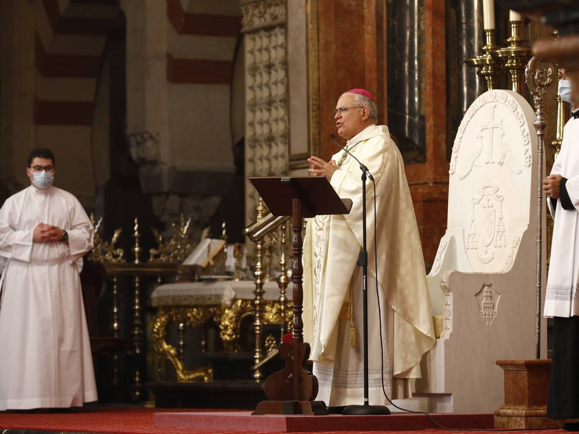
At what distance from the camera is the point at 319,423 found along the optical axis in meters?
12.1

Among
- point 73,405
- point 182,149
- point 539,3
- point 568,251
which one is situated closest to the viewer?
point 539,3

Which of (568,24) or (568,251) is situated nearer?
(568,24)

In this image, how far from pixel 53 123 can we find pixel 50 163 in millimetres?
16770

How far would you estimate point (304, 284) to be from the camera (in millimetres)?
14727

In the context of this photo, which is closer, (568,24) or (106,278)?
(568,24)

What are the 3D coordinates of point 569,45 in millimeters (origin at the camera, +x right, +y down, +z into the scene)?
(645, -397, 5689)

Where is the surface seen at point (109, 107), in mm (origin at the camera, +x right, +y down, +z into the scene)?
(-2896, -1769, 39746)

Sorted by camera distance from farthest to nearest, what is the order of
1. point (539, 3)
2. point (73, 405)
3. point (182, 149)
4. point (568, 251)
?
point (182, 149)
point (73, 405)
point (568, 251)
point (539, 3)

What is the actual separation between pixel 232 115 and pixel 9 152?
366 centimetres

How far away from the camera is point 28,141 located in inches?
1413

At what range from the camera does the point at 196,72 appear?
96.6 ft

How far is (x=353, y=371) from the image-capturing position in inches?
538

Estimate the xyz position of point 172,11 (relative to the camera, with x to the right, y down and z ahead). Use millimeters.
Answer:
(-1378, -2428, 29170)

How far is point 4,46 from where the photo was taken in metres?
36.1

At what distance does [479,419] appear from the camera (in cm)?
1338

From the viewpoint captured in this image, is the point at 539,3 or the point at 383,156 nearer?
the point at 539,3

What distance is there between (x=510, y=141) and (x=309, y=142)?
766cm

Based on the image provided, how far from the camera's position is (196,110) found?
96.6 feet

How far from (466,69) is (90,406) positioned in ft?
15.3

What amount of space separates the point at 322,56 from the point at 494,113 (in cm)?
726

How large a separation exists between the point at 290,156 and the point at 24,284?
495 cm

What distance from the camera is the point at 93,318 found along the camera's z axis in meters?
20.3
